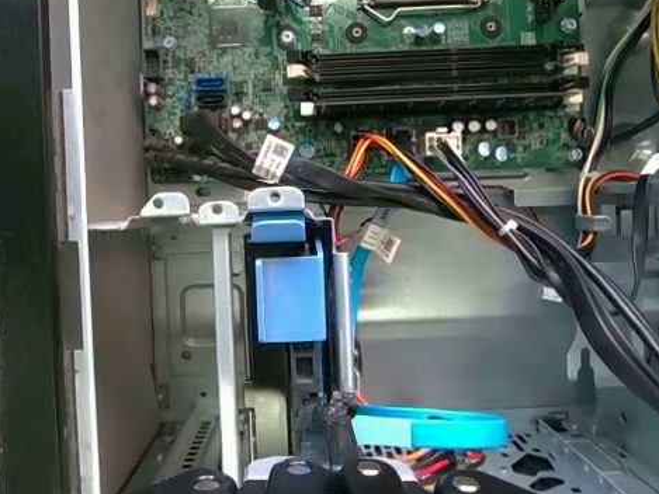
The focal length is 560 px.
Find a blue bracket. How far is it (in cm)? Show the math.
Location: (391, 427)
Edges: (429, 449), (431, 409)
Apparent size = √((431 − 429)² + (449 − 409)²) = 40 px
True size ≈ 1.1 cm
Distance = focal length × true size / apparent size = 560 × 1.1 / 40 = 15.4 cm
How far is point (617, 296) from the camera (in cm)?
23.0
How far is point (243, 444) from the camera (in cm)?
17.9
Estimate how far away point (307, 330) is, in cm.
17.3
